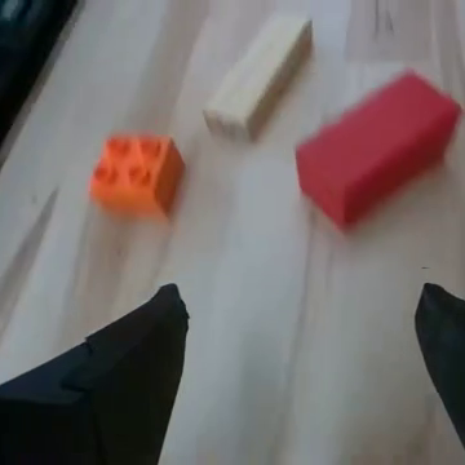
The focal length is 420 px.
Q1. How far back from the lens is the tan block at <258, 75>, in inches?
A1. 8.1 in.

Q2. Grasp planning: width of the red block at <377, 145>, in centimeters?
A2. 3.8 cm.

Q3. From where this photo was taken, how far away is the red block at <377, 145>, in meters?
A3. 0.158 m.

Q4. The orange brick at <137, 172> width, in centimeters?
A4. 3.9 cm.

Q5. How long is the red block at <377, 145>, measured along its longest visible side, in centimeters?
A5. 6.7 cm.

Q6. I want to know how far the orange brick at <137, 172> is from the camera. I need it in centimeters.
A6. 18.1 cm.

